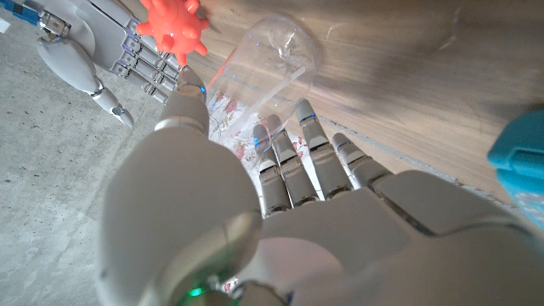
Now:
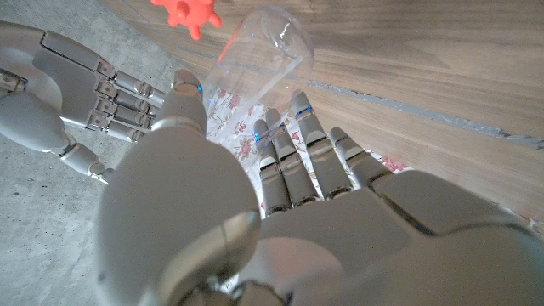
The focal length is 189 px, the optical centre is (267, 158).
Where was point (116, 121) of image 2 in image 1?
moved
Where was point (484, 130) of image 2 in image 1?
[443, 176]
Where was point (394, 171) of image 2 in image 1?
hidden
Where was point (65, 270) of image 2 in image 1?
[53, 258]
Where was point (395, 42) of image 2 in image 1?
[360, 96]
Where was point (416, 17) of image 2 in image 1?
[372, 84]
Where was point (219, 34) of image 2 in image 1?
[212, 51]
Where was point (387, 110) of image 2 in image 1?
[363, 143]
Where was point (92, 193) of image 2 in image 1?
[84, 184]
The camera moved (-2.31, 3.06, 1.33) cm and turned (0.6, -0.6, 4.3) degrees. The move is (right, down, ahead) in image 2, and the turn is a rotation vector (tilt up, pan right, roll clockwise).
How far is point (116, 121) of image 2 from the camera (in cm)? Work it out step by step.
Match in image 1: it moved, so can't triangulate
Depth by eye: about 25.2 cm
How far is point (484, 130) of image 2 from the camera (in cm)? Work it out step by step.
Match in image 1: (443, 176)
Lens distortion: small
With the camera's turn undone = (443, 176) rotated by (-0.6, 0.6, -4.3) degrees = (448, 165)
Disparity in x = 448 - 484 = -36 px
Pixels from centre = 448 - 267 = 181 px
Depth = (focal length * move right - pixels from centre * move ahead) / disparity = (189 * (-2.31) - 181 * 1.33) / (-36) = (-436.59 - 240.73) / (-36) = -677.32 / (-36) = 18.8 cm
